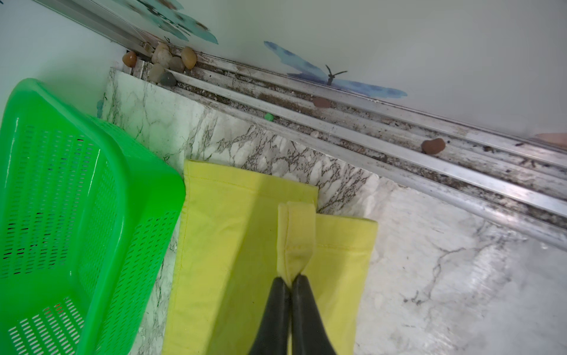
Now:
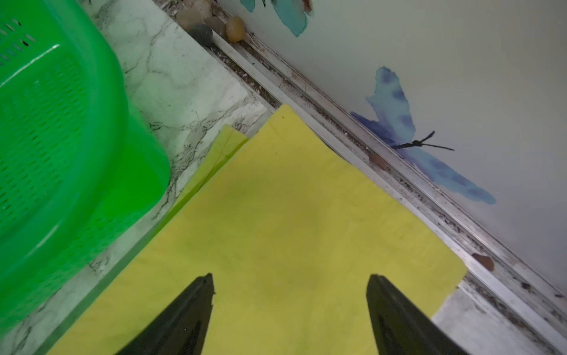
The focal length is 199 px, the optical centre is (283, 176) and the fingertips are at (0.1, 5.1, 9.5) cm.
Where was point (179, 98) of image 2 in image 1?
[170, 132]
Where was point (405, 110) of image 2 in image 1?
[301, 59]
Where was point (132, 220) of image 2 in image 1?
[174, 215]
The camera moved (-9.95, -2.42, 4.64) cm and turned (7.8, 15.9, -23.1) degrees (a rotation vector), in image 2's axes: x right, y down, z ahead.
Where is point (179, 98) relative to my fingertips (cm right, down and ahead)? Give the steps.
In image 1: (170, 132)
Lens distortion: small
Without the rotation = (170, 132) rotated by (-7.8, -15.9, 23.1) degrees = (118, 94)
Shift in x = 118 - 179 = -61 px
Pixels from centre = 118 - 283 = -165 px
Depth = (focal length × move right - pixels from centre × move ahead) / shift = (199 × (-9.95) - (-165) × 4.64) / (-61) = (-1980.05 - (-765.6)) / (-61) = -1214.45 / (-61) = 19.9 cm
Right of the camera ≈ -10.5 cm
Down from the camera ≈ -7.3 cm
From the fingertips = (right, down, depth) - fingertips = (-10.5, -7.3, 19.9) - (0.1, 5.1, 9.5) = (-10.6, -12.4, 10.4) cm
Would the fingertips close on that exact spot? no
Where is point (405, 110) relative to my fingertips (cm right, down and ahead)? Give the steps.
In image 1: (301, 59)
Lens distortion: small
Without the rotation = (301, 59) rotated by (-7.8, -15.9, 23.1) degrees = (284, 98)
Shift in x = 284 - 405 = -121 px
Pixels from centre = 284 - 283 = 1 px
Depth = (focal length × move right - pixels from centre × move ahead) / shift = (199 × (-9.95) - 1 × 4.64) / (-121) = (-1980.05 - 4.64) / (-121) = -1984.69 / (-121) = 16.4 cm
Right of the camera ≈ 10.0 cm
Down from the camera ≈ -5.1 cm
From the fingertips = (right, down, depth) - fingertips = (10.0, -5.1, 16.4) - (0.1, 5.1, 9.5) = (9.9, -10.2, 6.9) cm
Would the fingertips close on that exact spot? no
